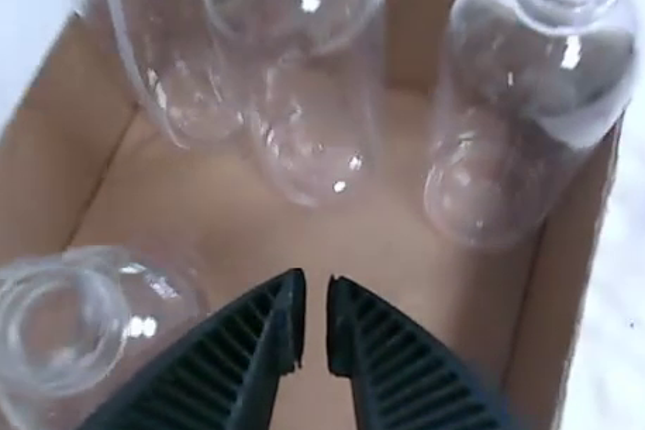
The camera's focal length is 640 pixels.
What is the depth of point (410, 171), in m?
0.224
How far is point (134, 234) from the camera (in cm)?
22.1
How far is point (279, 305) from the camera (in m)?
0.127
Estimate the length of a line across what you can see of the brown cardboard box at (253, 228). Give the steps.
True size: about 15.7 cm
Endpoints: (5, 130), (571, 355)
Size in pixels = sqrt((571 - 5)^2 + (355 - 130)^2) = 609 px
